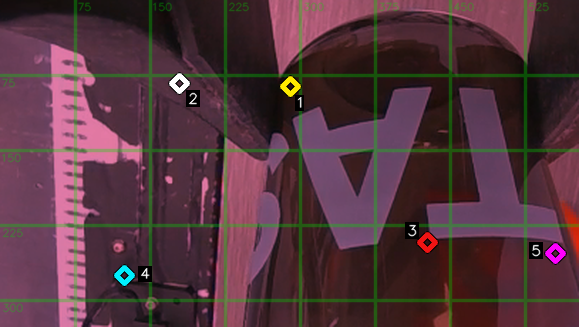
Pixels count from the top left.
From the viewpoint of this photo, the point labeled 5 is 10 centimeters away.
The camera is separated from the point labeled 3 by 10 centimeters.
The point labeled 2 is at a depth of 10 centimeters.
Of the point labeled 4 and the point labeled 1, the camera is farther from the point labeled 4.
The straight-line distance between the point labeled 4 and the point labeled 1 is 45 centimeters.
